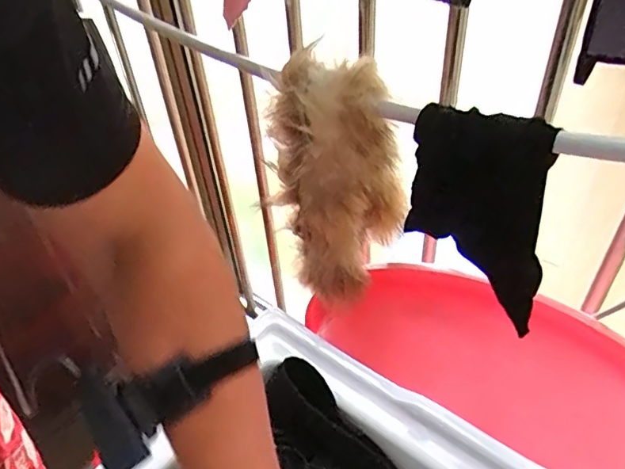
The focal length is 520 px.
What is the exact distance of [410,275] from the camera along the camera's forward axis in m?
0.611

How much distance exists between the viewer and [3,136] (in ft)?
1.205

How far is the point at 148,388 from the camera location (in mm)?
339

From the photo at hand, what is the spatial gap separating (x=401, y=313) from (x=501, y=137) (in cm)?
27.6

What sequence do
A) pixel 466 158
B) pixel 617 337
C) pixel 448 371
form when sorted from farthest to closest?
pixel 448 371 > pixel 617 337 > pixel 466 158

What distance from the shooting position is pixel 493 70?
0.686m

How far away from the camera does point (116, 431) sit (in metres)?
0.342

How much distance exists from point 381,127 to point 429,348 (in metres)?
0.262

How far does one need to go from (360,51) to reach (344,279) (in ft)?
0.899

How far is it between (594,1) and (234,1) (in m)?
0.416

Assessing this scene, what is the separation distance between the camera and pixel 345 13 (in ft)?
2.017

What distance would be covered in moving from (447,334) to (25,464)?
1.691ft

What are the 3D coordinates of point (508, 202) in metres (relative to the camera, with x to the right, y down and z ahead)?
(0.152, -0.025, 0.407)

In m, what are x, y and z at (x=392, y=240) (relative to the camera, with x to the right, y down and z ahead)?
(0.098, 0.007, 0.637)

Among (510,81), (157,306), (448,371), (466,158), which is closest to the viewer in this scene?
(157,306)

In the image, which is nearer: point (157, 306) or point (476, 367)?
point (157, 306)

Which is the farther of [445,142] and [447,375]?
[447,375]

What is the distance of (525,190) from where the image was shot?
0.390 meters

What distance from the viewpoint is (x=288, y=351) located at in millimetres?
521

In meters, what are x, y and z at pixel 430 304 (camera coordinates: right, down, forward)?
(0.135, 0.080, 0.597)

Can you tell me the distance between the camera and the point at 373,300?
627 mm

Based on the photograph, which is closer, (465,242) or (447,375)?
(465,242)

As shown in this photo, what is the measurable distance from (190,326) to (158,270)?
0.135 feet
